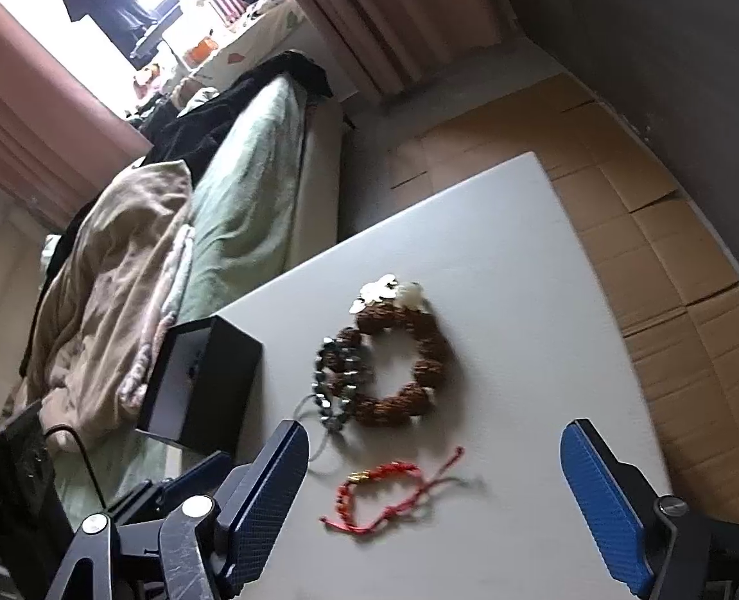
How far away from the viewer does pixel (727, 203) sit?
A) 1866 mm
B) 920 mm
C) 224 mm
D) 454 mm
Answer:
D) 454 mm
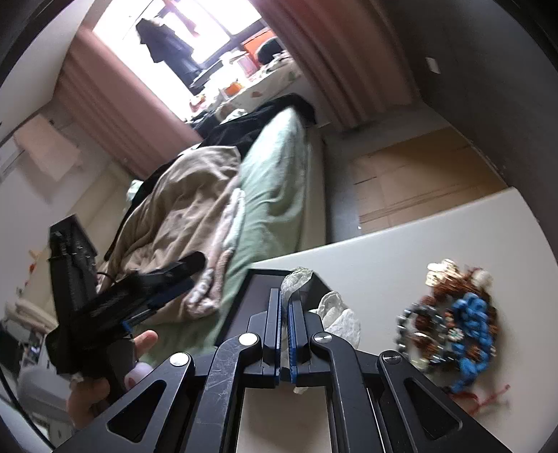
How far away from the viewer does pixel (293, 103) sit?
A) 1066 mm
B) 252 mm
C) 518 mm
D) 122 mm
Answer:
A) 1066 mm
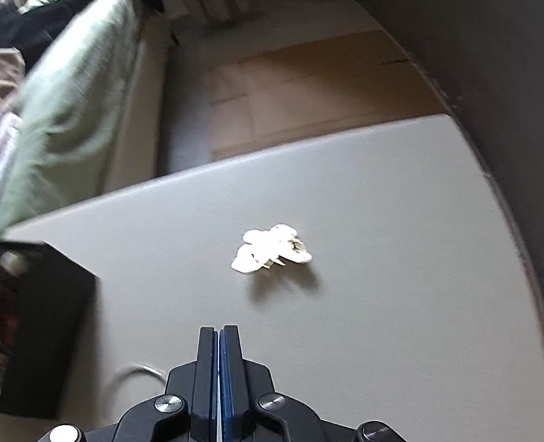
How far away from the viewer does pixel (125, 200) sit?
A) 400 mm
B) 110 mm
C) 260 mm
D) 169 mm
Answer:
C) 260 mm
